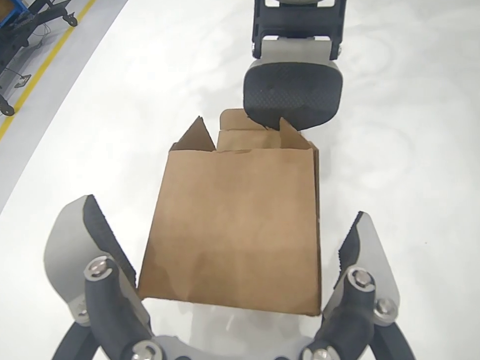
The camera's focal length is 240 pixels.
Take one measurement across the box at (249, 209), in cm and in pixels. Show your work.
Physical size ~ 7.9 cm
Edges: (158, 200), (317, 216)
Size in the image = sqrt((317 - 158)**2 + (216 - 200)**2) = 160 px
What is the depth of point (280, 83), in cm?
13.9
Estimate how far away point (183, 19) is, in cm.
34.1
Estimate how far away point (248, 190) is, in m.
0.112
